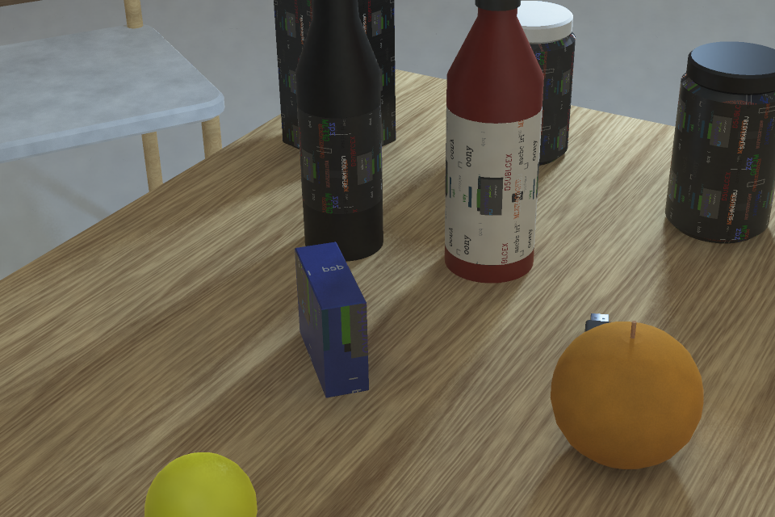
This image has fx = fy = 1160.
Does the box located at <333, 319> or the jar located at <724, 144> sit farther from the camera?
the jar
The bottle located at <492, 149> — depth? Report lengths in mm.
roughly 778 millimeters
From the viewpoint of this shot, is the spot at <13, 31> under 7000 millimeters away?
yes
